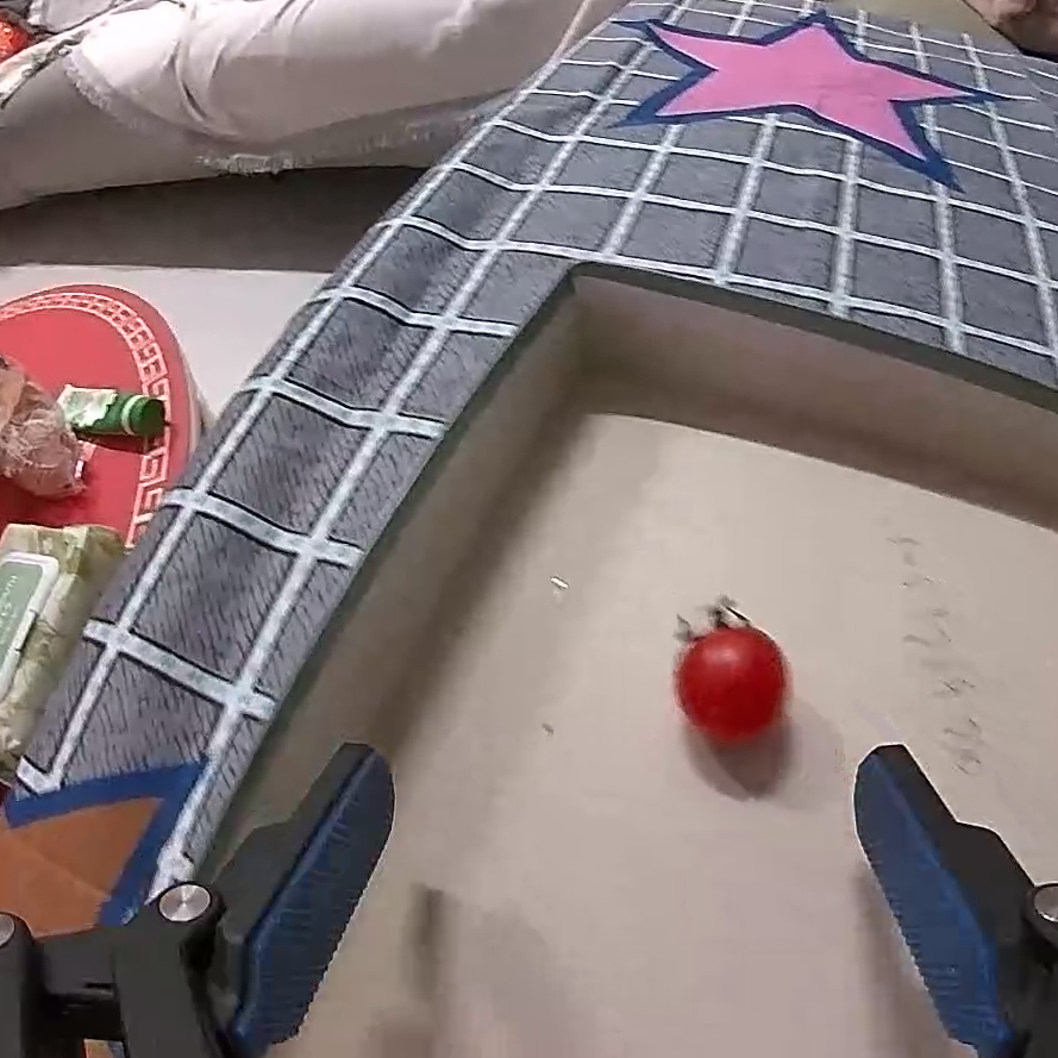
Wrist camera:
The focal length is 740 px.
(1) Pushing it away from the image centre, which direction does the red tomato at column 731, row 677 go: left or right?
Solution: right
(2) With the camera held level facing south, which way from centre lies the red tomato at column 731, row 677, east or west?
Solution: west
